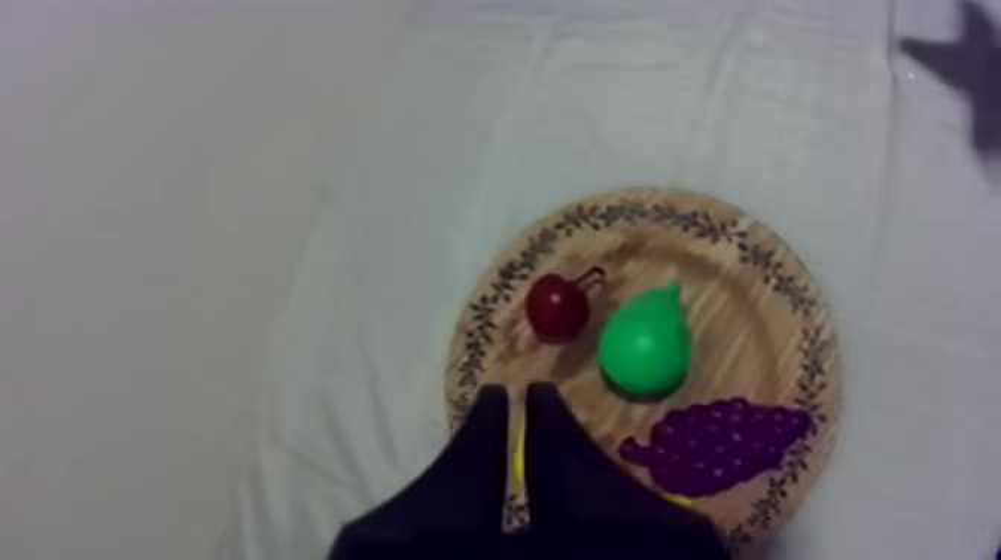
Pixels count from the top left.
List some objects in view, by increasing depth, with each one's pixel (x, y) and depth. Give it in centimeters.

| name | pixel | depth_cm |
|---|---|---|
| purple toy grapes | [699, 450] | 37.3 |
| green toy pear | [645, 344] | 39.6 |
| round wooden plate | [764, 334] | 41.2 |
| red toy cherry | [557, 309] | 44.6 |

